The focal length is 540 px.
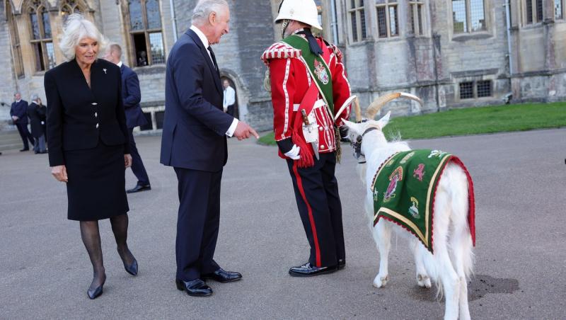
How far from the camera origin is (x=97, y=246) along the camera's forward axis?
15.6ft

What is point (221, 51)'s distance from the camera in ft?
72.1

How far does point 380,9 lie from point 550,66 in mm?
6760

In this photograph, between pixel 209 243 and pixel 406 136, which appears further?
pixel 406 136

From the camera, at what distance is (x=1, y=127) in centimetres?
2405

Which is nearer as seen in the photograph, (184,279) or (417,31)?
(184,279)

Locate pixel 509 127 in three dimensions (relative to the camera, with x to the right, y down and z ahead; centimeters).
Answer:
(566, -82, 1358)

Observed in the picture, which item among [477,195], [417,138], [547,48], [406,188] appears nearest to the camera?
[406,188]

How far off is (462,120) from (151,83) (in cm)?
1318

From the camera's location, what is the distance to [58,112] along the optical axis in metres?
4.54

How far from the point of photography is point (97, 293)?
4621 millimetres

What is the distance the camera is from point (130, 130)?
8.93 metres

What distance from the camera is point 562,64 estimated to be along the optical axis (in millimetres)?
20500

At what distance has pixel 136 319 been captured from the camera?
161 inches

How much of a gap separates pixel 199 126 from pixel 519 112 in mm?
15321

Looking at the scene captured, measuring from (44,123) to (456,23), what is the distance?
55.1 feet

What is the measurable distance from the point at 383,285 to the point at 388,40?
17637 millimetres

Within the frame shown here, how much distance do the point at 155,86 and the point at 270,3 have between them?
19.8 feet

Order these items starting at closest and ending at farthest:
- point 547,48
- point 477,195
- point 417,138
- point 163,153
point 163,153 → point 477,195 → point 417,138 → point 547,48

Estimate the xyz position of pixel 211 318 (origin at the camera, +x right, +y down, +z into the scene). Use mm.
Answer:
(-523, 1169, 4004)

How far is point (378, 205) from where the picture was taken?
4.09 m

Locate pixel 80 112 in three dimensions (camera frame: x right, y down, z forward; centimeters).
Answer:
(-171, -40, 459)
